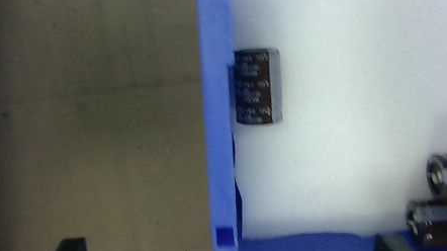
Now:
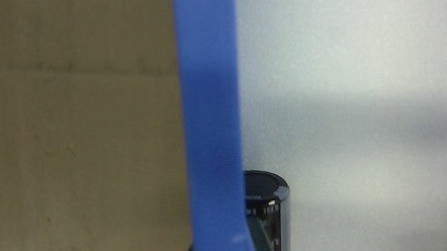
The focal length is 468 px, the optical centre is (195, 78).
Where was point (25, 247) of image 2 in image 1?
[141, 250]
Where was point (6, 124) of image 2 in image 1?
[114, 140]
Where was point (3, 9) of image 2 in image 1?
[102, 44]
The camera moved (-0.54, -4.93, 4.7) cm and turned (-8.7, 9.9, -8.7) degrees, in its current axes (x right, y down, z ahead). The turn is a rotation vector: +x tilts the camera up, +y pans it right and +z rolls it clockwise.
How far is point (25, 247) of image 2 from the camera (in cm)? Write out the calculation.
Match in image 1: (141, 250)
Lens distortion: small
With the camera's turn undone = (141, 250) rotated by (8.7, -9.9, 8.7) degrees = (40, 162)
Parallax in y = 162 - 247 = -85 px
Pixels from centre = 162 - 78 = 84 px
Depth = (focal length * move down - pixels from centre * move ahead) / parallax = (468 * (-4.93) - 84 * 4.7) / (-85) = (-2307.24 - 394.8) / (-85) = -2702.04 / (-85) = 31.8 cm
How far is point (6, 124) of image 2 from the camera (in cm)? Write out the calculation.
Match in image 1: (114, 140)
Lens distortion: small
With the camera's turn undone = (114, 140) rotated by (8.7, -9.9, 8.7) degrees = (25, 50)
Parallax in y = 50 - 124 = -74 px
Pixels from centre = 50 - 78 = -28 px
Depth = (focal length * move down - pixels from centre * move ahead) / parallax = (468 * (-4.93) - (-28) * 4.7) / (-74) = (-2307.24 - (-131.6)) / (-74) = -2175.64 / (-74) = 29.4 cm
